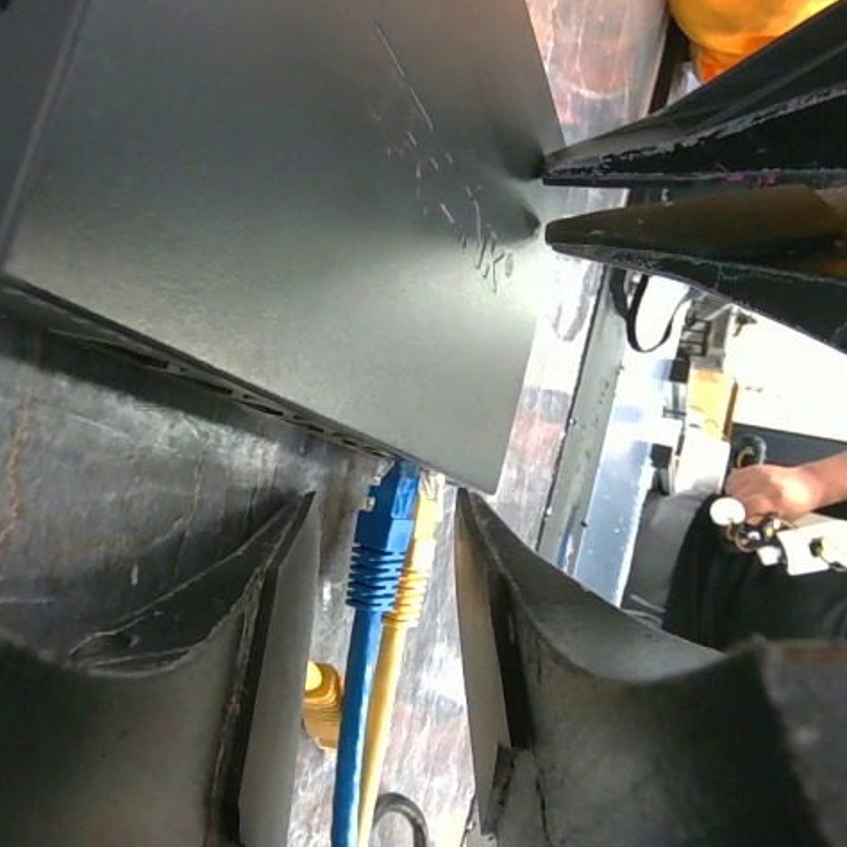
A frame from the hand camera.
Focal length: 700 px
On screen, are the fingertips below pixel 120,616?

No.

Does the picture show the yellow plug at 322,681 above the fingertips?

No.

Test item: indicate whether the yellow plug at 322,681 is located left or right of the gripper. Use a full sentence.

The yellow plug at 322,681 lies to the gripper's left.

